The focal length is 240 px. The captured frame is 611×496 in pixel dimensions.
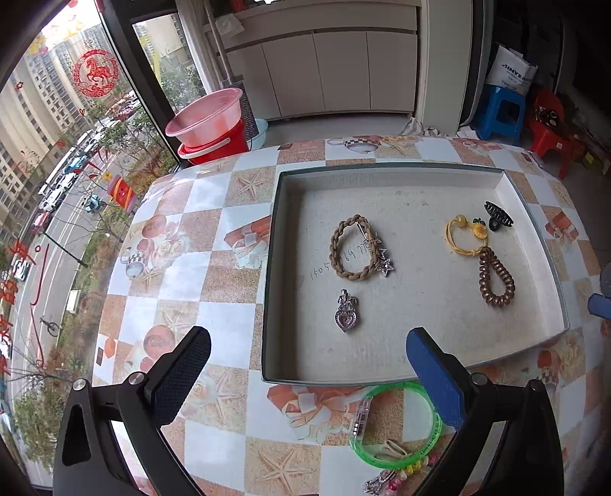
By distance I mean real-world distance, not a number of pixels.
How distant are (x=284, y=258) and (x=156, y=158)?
123.0cm

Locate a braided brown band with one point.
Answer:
(349, 248)

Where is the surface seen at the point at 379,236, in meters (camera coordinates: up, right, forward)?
(0.024, 0.070, 0.224)

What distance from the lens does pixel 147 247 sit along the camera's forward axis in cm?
27.9

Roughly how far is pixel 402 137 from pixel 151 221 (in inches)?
15.79

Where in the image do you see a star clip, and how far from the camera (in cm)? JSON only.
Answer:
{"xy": [380, 254], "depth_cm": 20.7}

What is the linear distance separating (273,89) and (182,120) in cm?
59.5

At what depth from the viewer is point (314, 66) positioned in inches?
39.26

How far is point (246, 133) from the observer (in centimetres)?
118.4

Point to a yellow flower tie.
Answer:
[466, 233]

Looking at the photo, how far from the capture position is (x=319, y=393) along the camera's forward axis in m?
0.171

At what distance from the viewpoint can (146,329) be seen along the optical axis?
0.724 ft

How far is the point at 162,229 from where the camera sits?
28.8cm

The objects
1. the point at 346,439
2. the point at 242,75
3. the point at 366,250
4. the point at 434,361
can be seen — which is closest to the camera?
the point at 434,361

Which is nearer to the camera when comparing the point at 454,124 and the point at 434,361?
the point at 434,361

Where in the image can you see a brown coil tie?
(497, 279)

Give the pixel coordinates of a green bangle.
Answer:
(395, 425)

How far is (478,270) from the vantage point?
18.9cm

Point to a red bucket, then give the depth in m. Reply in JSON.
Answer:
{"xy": [223, 145], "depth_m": 0.869}

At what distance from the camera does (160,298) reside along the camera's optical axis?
238 mm

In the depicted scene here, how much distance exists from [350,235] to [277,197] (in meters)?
0.083

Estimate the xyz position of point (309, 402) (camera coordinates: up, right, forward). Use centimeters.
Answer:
(-11.6, 0.1, 16.8)

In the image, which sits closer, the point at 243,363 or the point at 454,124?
the point at 243,363
